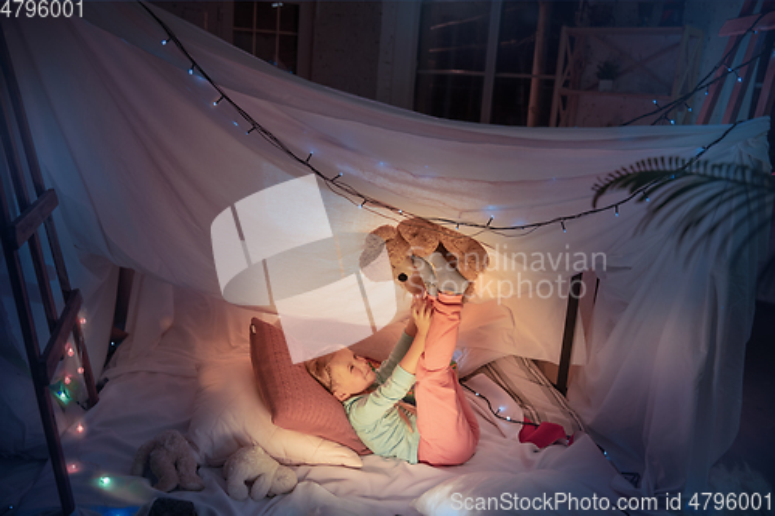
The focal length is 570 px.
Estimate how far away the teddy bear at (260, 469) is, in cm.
175.3
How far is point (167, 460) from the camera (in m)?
1.75
